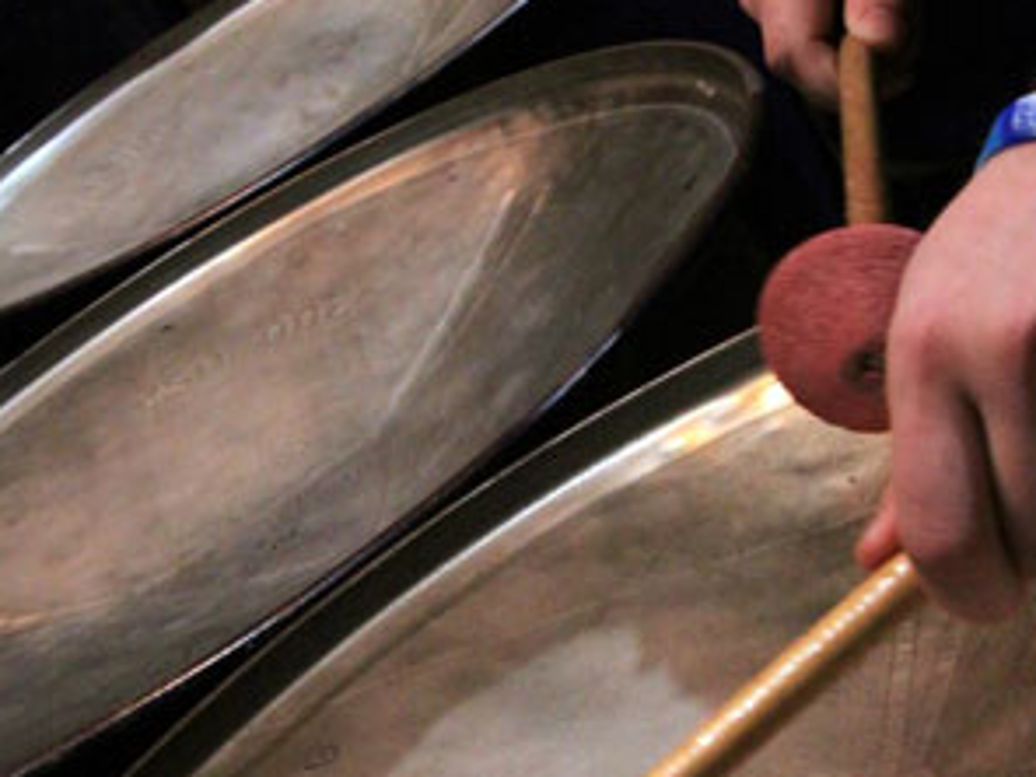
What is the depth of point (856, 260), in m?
0.83
